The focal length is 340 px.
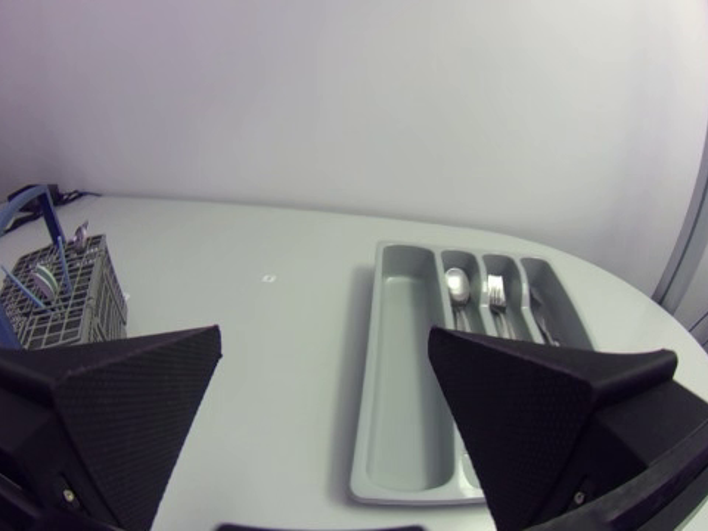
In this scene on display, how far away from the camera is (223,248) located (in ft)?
1.87

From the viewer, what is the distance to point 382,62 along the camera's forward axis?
55.2 cm

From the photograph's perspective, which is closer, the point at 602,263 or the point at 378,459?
the point at 378,459

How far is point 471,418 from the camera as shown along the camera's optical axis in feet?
0.26

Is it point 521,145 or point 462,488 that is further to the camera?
point 521,145

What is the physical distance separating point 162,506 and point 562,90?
34.36 inches

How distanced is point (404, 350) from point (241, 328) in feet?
0.67

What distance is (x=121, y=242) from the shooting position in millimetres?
567

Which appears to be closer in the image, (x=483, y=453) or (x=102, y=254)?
(x=483, y=453)

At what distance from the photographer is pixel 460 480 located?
0.22 meters

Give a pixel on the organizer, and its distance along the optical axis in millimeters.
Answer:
(404, 385), 343 millimeters

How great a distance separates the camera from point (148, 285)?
0.46 m

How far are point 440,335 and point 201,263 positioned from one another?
510 millimetres

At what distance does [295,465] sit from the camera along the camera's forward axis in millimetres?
258

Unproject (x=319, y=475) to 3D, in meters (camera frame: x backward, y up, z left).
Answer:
(-0.252, -0.185, 0.027)

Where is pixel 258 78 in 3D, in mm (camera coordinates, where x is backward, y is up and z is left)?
(-587, 380, 189)

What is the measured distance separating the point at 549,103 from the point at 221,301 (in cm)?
70.2

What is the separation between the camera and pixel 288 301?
45.7 cm
